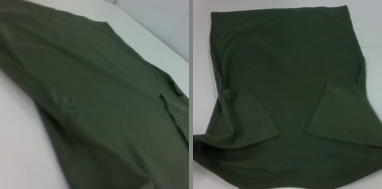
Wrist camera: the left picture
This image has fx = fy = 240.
Q1. Depth-wise, how much farther is the surface at (x=157, y=29) than the shirt @ (x=106, y=102) (centimeters)?
A1. 66.2cm

Q2. Depth to the surface at (x=138, y=159), please. Answer in centimeters.
A2. 34.7cm

Q3. How far is the surface at (x=67, y=129) from where the picture was taken (centimeters)?
A3. 32.5cm

Q4. How far off is the surface at (x=81, y=8) from whoever took this picture (centimeters)?
A4. 85.7cm

Q5. how about the surface at (x=156, y=122), is it farther than 18cm from the camera
Return a boolean.
A5. True

Q6. Compare the depth of the surface at (x=167, y=105) and the surface at (x=95, y=17); which is closer to the camera?
A6. The surface at (x=167, y=105)

Q7. Checking: how far is the shirt @ (x=106, y=102) from the surface at (x=167, y=105) (centimeters)?
A7. 16.9cm

